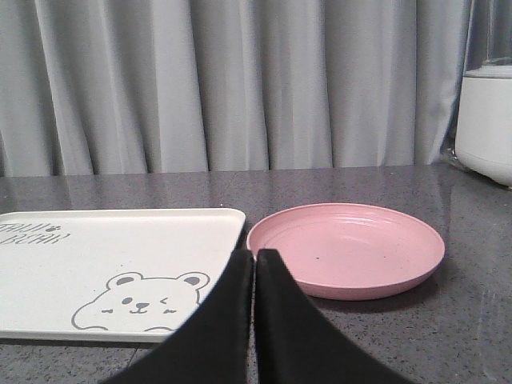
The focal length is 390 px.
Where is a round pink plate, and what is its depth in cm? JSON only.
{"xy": [344, 251], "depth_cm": 43.4}
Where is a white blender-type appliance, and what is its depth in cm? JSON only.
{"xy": [484, 126], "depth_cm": 61.5}
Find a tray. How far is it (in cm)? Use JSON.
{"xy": [88, 275], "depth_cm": 42.5}
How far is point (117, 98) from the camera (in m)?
0.790
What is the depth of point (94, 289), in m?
0.397
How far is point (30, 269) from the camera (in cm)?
44.7
